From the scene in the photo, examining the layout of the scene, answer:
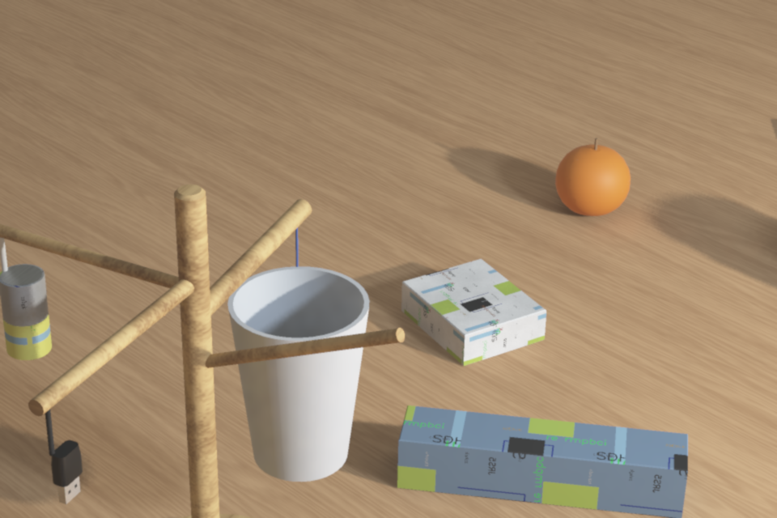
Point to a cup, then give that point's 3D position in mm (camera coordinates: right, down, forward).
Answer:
(303, 388), at (-48, 73, 956)

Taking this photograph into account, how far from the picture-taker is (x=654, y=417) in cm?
119.2

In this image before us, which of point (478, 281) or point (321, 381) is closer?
point (321, 381)

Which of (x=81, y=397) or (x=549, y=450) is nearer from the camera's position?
(x=549, y=450)

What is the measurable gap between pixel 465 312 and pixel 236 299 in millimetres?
315

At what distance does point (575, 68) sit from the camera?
172.1cm

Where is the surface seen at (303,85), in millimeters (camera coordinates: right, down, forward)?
(-84, -172, 1673)

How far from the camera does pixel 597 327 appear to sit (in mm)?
1293

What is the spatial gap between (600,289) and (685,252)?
99 millimetres

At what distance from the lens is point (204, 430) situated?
93.8 cm

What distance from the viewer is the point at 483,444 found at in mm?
1093

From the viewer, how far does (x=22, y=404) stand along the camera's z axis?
1.193 metres

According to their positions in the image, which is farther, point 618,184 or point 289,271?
point 618,184

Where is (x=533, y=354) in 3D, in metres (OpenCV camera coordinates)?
(0.109, 0.071, 1.260)

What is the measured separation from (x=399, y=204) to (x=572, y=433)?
1.331 feet

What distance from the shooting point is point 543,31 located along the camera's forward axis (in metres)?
1.803

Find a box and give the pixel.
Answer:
(473, 312)

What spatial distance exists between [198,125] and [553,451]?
2.067 feet

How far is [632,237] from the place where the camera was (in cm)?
141.6
